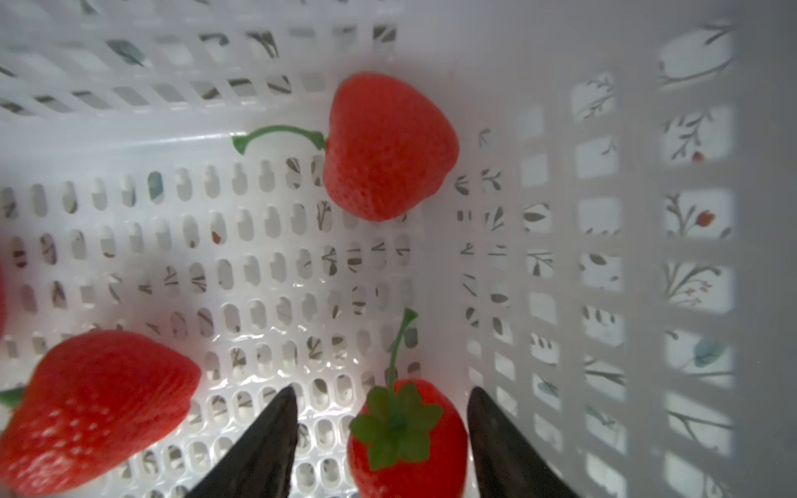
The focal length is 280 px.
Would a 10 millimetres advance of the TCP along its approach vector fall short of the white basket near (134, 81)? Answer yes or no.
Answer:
Yes
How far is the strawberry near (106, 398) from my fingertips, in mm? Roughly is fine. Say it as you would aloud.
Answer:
Eighty-two millimetres
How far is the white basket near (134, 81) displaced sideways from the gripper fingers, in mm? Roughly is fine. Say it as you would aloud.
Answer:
Seventy-two millimetres to the left
